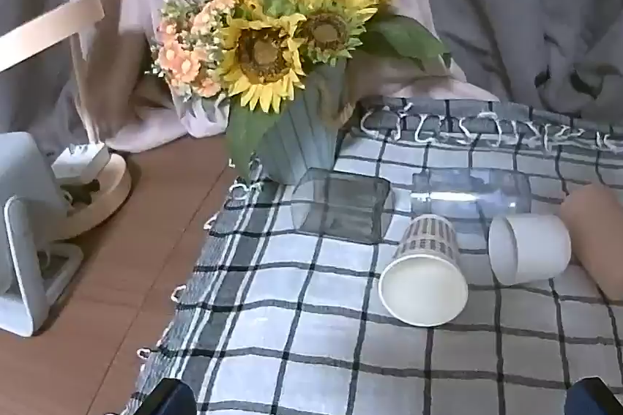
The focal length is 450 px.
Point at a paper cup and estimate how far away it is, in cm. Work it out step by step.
Pixel: (423, 283)
Edge pixels: (379, 282), (458, 263)
Apparent span = √((458 - 379)² + (282 - 263)²) = 81 px
Physical span ≈ 6.8 cm
Depth = focal length × physical span / apparent span = 450 × 6.8 / 81 = 37.8 cm
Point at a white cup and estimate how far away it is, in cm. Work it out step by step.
Pixel: (529, 247)
Edge pixels: (524, 213), (534, 280)
Apparent span = √((534 - 524)² + (280 - 213)²) = 68 px
Physical span ≈ 6.2 cm
Depth = focal length × physical span / apparent span = 450 × 6.2 / 68 = 41.0 cm
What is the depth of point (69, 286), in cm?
44.1
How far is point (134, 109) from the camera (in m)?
0.671
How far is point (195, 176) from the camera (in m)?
0.596
